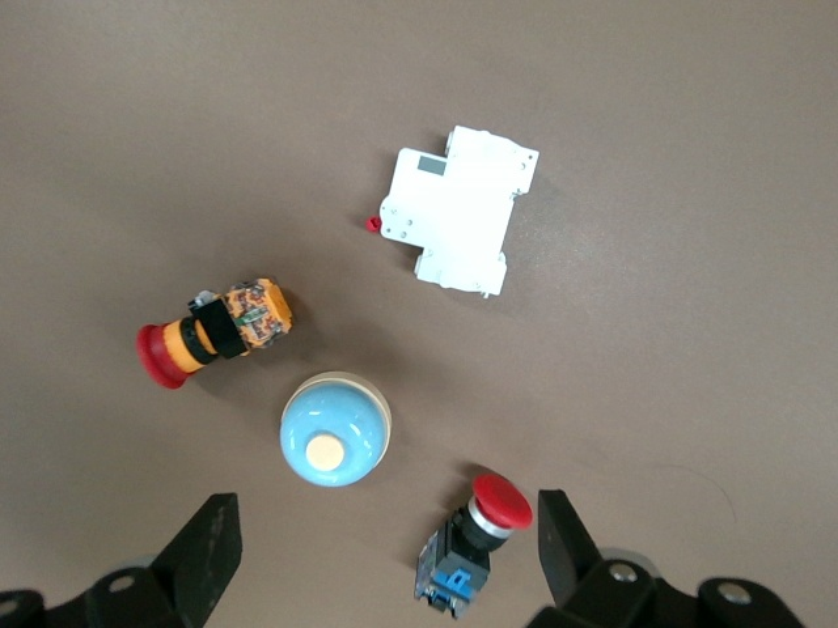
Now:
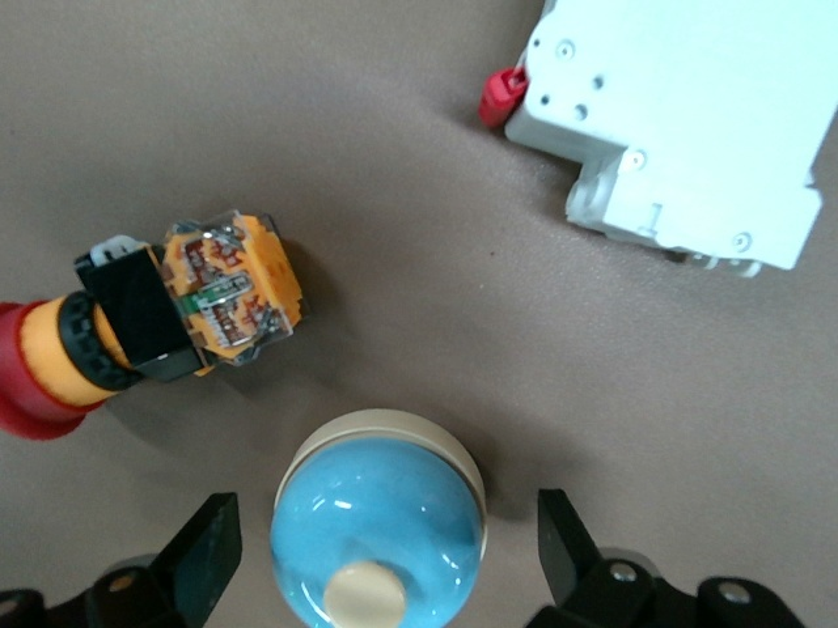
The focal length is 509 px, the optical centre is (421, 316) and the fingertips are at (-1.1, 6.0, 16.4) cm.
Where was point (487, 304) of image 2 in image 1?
[382, 315]
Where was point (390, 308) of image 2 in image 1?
[335, 319]
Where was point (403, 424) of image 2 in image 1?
[344, 377]
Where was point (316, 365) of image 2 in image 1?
[299, 350]
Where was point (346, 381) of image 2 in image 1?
[315, 357]
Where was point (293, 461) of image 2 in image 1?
[290, 399]
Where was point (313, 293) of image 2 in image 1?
[297, 313]
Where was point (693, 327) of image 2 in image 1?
[474, 320]
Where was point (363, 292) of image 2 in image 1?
[322, 312]
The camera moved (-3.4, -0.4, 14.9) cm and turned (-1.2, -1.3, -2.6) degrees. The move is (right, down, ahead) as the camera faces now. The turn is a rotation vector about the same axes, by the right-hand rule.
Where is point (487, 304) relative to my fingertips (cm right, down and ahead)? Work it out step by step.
Same point in image 1: (382, 315)
Lens distortion: small
Without the rotation = (382, 315) rotated by (1.2, 1.3, 2.6) degrees = (394, 303)
Disparity in x = 394 − 487 = -93 px
Pixels from centre = 394 − 421 = -27 px
Depth = (focal length × move right − pixels from centre × move ahead) ÷ disparity = (509 × (-3.4) − (-27) × 14.9) ÷ (-93) = (-1730.6 − (-402.3)) ÷ (-93) = -1328.3 ÷ (-93) = 14.3 cm
Right of the camera = (x − centre x) × depth ÷ focal length = (487 − 421) × 14.3 ÷ 509 = 1.9 cm
Down from the camera = (y − centre y) × depth ÷ focal length = (304 − 316) × 14.3 ÷ 509 = -0.3 cm
Offset = (right, down, depth) − fingertips = (1.9, -0.3, 14.3) − (-1.1, 6.0, 16.4) = (3.0, -6.3, -2.1) cm
Between the fingers? no
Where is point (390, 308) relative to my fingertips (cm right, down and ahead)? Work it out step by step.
Same point in image 1: (335, 319)
Lens distortion: small
Without the rotation = (335, 319) rotated by (1.2, 1.3, 2.6) degrees = (347, 305)
Disparity in x = 347 − 390 = -43 px
Pixels from centre = 347 − 421 = -74 px
Depth = (focal length × move right − pixels from centre × move ahead) ÷ disparity = (509 × (-3.4) − (-74) × 14.9) ÷ (-43) = (-1730.6 − (-1102.6)) ÷ (-43) = -628 ÷ (-43) = 14.6 cm
Right of the camera = (x − centre x) × depth ÷ focal length = (390 − 421) × 14.6 ÷ 509 = -0.9 cm
Down from the camera = (y − centre y) × depth ÷ focal length = (308 − 316) × 14.6 ÷ 509 = -0.2 cm
Offset = (right, down, depth) − fingertips = (-0.9, -0.2, 14.6) − (-1.1, 6.0, 16.4) = (0.2, -6.2, -1.8) cm
Between the fingers? no
